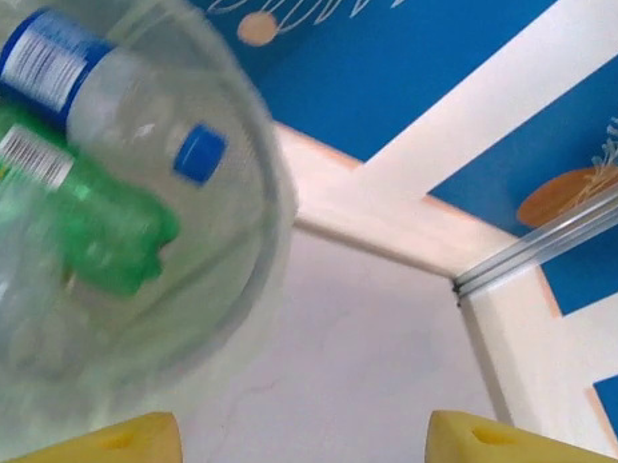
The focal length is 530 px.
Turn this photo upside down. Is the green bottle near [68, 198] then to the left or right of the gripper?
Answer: Right.
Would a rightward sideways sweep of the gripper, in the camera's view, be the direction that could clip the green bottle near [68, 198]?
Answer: No.
